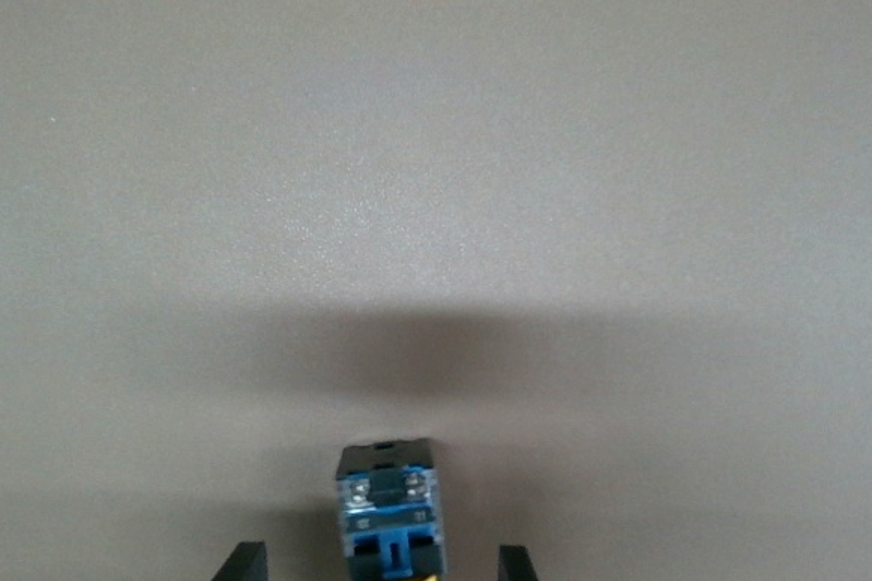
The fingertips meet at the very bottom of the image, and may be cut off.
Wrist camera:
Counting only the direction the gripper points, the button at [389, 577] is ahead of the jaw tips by 10 mm.
